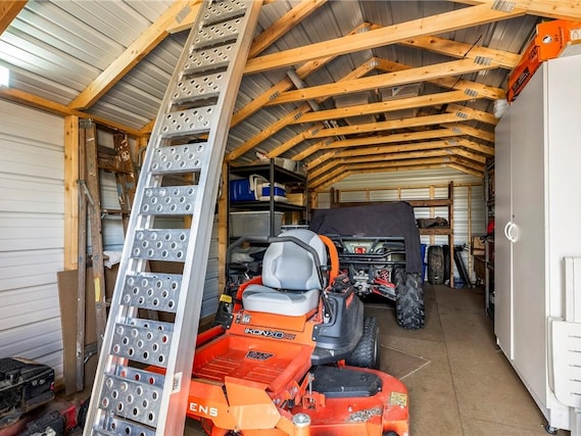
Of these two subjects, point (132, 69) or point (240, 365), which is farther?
point (132, 69)

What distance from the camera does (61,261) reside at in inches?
108

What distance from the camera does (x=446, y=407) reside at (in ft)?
8.19

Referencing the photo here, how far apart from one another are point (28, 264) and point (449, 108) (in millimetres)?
5685

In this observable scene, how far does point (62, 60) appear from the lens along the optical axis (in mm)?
2360

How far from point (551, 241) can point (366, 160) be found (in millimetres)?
5494

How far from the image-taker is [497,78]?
12.6ft

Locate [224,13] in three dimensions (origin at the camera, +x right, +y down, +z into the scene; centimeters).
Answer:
(-46, -142, 211)

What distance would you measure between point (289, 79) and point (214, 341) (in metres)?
3.10

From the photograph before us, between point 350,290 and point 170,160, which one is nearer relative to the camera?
point 170,160

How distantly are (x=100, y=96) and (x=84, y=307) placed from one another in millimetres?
1934

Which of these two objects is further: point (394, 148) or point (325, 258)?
point (394, 148)

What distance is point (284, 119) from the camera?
4.71 m

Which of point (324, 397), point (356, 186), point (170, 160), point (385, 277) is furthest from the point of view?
point (356, 186)

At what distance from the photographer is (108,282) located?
3002 millimetres

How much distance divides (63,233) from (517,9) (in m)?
4.04

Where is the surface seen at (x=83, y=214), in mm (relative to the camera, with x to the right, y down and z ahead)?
(-1927, -28, 2771)

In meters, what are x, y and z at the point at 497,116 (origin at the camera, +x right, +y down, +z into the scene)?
(2.37, -1.16, 3.63)

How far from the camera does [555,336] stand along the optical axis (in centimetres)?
202

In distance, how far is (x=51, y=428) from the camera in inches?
70.1

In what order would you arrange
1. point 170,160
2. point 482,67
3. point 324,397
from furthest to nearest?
point 482,67, point 324,397, point 170,160

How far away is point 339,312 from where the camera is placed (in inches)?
94.3

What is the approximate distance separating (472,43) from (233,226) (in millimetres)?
3865
